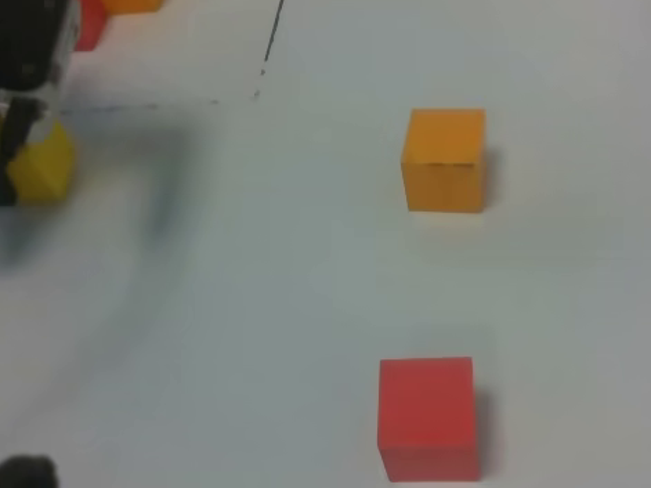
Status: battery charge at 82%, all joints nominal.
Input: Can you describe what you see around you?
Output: I see a pale, smooth surface with several coloured blocks spread out on it. Dark parts that look like a gripper show at the left edge, and there are some thin dark marks on the surface near the top.
Input: How far off is the red block at column 429, row 418 from the point at column 307, row 452? I need it in centimeters. Number only.
Output: 7.0
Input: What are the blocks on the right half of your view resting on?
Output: A pale, smooth surface.
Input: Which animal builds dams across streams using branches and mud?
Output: Beavers build dams across streams using branches and mud.
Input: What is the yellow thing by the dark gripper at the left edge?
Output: It looks like a yellow block.
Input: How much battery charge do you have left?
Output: 82%.
